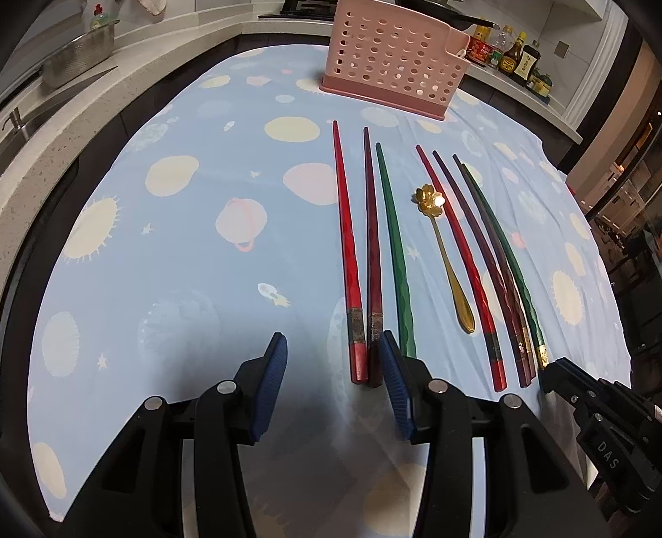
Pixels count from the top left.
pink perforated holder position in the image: (393, 74)
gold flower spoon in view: yes
